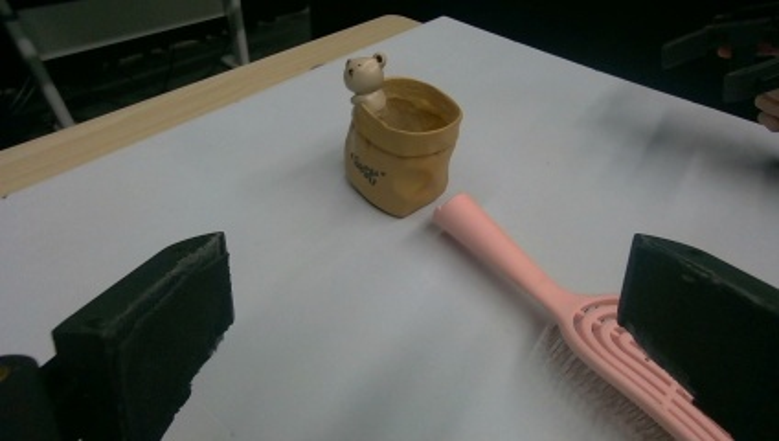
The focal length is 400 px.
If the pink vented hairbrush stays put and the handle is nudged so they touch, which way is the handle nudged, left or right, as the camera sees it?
right
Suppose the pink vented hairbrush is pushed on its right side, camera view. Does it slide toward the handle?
yes
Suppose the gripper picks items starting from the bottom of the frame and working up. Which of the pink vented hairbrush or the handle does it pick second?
the handle
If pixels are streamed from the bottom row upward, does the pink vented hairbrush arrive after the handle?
no
